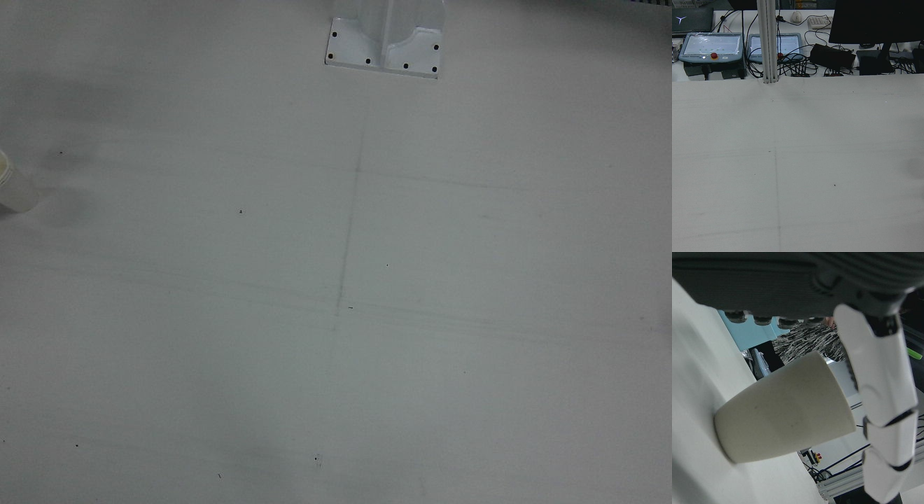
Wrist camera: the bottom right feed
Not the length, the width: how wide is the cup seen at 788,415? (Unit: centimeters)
6.7 cm
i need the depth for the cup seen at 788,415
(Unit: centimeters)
18.1 cm
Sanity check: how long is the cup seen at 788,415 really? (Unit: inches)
4.2 in
